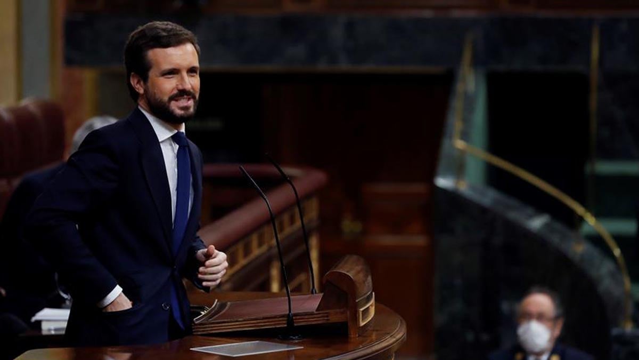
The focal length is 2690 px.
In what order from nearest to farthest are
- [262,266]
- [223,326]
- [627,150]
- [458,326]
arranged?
[223,326] < [262,266] < [458,326] < [627,150]

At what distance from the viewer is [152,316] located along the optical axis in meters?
6.29

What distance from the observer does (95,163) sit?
619 centimetres

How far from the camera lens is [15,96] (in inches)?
789

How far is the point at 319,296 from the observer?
21.8ft

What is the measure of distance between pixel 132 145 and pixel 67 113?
46.3ft

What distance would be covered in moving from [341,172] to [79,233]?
16561 mm

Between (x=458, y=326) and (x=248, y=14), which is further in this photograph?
(x=248, y=14)

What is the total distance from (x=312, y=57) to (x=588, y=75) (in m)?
1.99

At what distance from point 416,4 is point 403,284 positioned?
346cm

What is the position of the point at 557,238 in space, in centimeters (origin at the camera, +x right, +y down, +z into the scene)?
(132, 33, 1495)

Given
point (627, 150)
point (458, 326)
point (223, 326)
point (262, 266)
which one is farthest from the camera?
point (627, 150)

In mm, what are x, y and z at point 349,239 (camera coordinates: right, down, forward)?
(252, 499, 22500)

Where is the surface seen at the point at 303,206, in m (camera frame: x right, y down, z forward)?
(-0.08, 0.13, 13.59)

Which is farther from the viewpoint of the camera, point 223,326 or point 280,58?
point 280,58

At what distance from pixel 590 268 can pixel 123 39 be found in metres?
5.87

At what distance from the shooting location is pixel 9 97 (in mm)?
19922

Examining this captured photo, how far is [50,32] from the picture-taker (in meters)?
20.0

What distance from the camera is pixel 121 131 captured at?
20.7 ft

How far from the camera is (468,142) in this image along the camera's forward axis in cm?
1728

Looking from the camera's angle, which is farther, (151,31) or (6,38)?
(6,38)

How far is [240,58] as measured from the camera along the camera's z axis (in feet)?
64.1

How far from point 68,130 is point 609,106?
4.12 m
